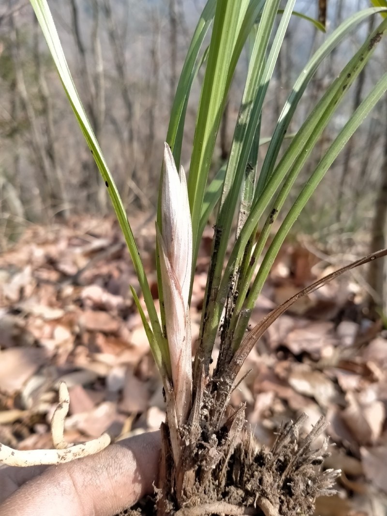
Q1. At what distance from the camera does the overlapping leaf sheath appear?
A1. Roughly 0.112 metres

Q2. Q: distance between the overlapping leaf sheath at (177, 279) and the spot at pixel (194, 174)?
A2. Roughly 0.029 metres

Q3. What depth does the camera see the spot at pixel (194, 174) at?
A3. Roughly 0.114 metres

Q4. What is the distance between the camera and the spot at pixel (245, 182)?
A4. Roughly 0.119 metres

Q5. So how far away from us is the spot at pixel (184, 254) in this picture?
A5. Roughly 0.111 metres

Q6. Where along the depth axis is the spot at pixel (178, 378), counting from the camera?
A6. Roughly 0.116 metres

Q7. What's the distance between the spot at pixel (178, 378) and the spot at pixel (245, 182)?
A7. Roughly 0.059 metres

